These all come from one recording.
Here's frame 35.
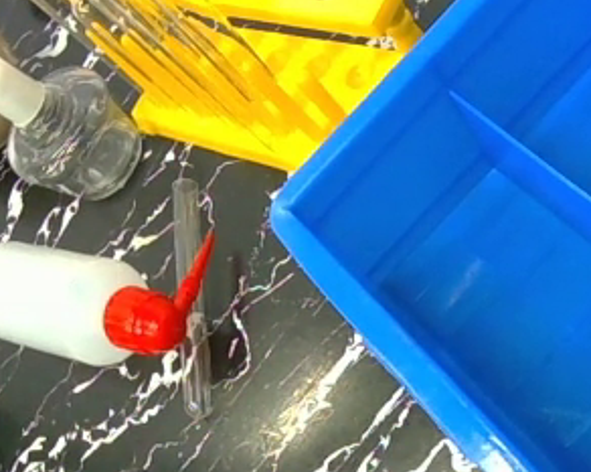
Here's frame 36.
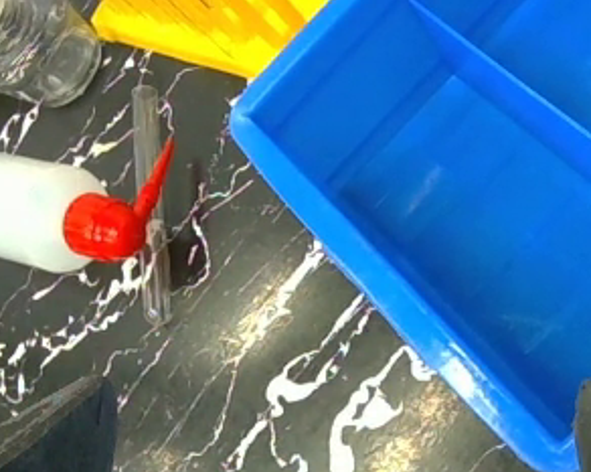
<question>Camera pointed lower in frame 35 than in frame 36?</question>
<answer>No</answer>
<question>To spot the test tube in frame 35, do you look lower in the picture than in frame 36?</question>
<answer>Yes</answer>
